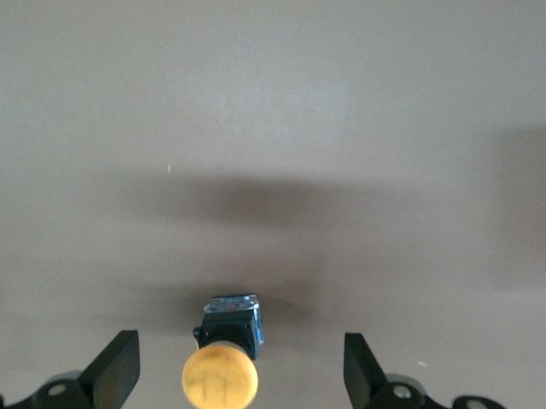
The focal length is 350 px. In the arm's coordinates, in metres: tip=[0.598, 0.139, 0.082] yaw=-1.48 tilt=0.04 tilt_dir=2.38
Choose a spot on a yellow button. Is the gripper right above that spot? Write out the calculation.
Yellow button: pixel (218, 375)
Spot straight below the gripper: (255, 280)
Gap right in the image ≈ -0.014 m
Gap up in the image ≈ -0.024 m
Image right, in the arm's axes = (cos(yaw), sin(yaw)) = (cos(-1.48), sin(-1.48)) = (0.091, -0.996)
Image up, in the arm's axes = (-sin(yaw), cos(yaw)) = (0.996, 0.091)
Move = gap right · image right + gap up · image up = -0.014 · (0.091, -0.996) + (-0.024) · (0.996, 0.091) = (-0.025, 0.012) m
New position = tip + move = (0.598, 0.139) + (-0.025, 0.012) = (0.573, 0.151) m
Distance to move = √((-0.025)² + 0.012²) = 0.028 m
Lined up (within 0.02 m)? 0.028 ≥ 0.02, so no
